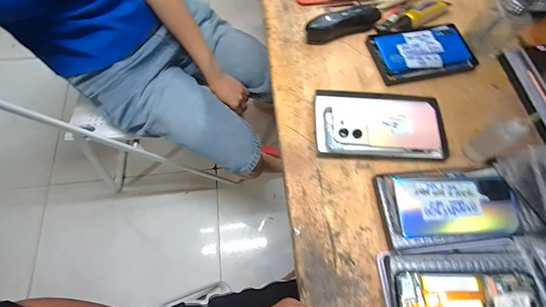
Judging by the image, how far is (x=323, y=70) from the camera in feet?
1.46

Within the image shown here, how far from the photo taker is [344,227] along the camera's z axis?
1.163 feet

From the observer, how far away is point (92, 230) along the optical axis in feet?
3.26

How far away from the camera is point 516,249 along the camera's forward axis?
328mm

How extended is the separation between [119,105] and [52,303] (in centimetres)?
42.9

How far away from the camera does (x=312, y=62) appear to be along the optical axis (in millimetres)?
451

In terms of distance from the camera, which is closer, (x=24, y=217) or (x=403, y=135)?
(x=403, y=135)

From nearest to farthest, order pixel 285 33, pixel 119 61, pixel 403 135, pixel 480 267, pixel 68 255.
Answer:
pixel 480 267
pixel 403 135
pixel 285 33
pixel 119 61
pixel 68 255

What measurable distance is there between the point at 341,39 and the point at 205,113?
1.065 ft

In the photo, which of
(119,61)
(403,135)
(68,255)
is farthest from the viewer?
(68,255)

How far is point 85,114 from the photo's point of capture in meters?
0.74

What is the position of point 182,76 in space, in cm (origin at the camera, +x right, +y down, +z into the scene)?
(-20.8, -17.8, 66.4)

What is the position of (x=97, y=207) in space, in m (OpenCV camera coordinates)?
(-0.609, 0.189, 1.024)

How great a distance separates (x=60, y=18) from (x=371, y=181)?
0.60 metres

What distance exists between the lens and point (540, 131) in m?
0.40

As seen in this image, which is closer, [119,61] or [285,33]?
[285,33]

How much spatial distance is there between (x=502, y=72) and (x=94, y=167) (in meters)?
1.16

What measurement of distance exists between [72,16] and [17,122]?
88.2 cm

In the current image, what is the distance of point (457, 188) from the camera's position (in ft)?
1.13

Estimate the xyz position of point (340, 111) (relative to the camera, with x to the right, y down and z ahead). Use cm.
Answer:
(10.1, -6.3, 41.0)

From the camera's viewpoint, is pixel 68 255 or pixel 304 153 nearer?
pixel 304 153

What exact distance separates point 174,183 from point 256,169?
53.6cm

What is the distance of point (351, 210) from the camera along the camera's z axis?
0.36 meters
